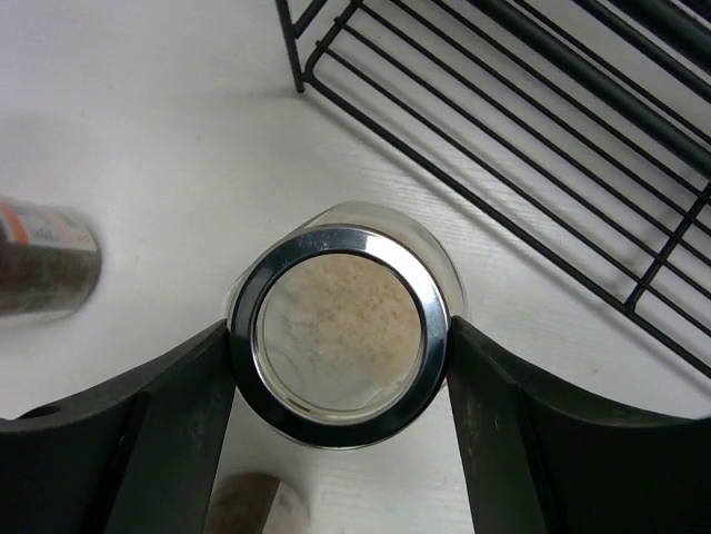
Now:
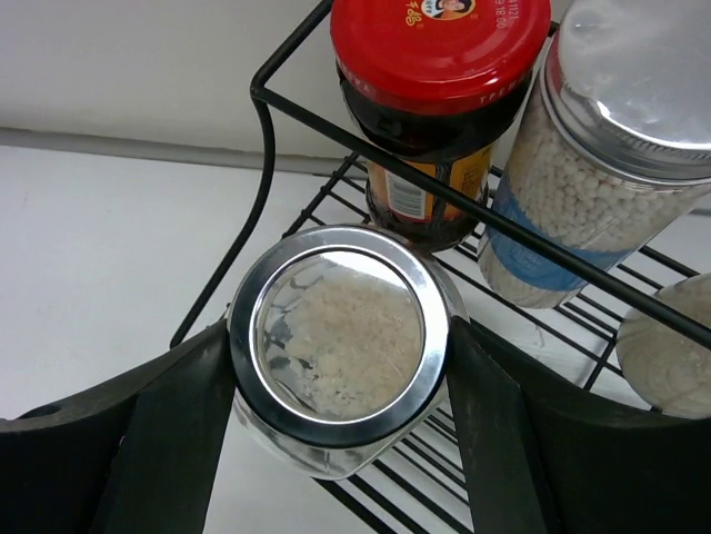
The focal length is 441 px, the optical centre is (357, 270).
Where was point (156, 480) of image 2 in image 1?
on the gripper
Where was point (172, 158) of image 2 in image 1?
out of view
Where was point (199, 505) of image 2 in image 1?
on the gripper
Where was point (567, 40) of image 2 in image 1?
out of view
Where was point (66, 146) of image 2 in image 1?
out of view
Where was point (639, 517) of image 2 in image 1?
on the gripper
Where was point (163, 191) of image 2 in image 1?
out of view
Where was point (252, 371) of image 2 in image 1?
moved
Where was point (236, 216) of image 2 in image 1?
out of view
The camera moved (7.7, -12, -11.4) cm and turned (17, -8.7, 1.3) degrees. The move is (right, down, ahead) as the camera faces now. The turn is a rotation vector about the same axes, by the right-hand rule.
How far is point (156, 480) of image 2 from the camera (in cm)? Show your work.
Same point in image 1: it moves with the camera, so can't triangulate
Depth ≈ 8.8 cm
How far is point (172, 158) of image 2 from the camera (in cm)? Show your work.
Same point in image 1: out of view, so can't triangulate
Depth ≈ 47.0 cm
